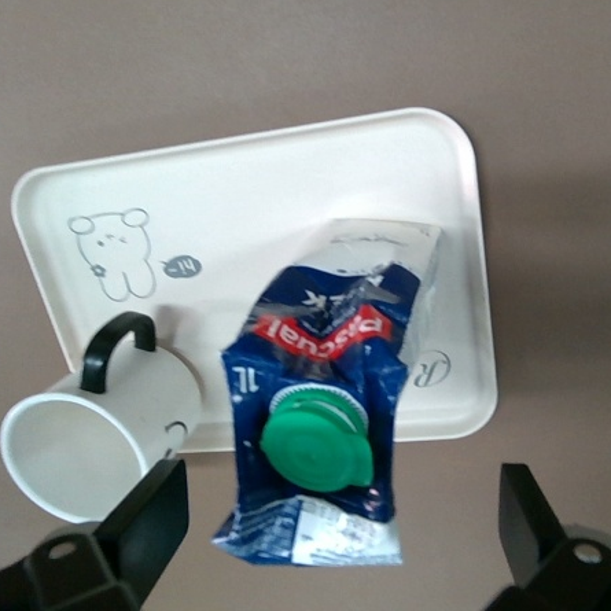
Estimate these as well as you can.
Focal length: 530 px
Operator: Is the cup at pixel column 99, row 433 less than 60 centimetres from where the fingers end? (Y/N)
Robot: Y
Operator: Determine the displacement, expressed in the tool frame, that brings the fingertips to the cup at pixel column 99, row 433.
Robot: left 18.4 centimetres / down 6.7 centimetres / forward 19.7 centimetres
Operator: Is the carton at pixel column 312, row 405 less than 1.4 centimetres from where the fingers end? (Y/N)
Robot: N
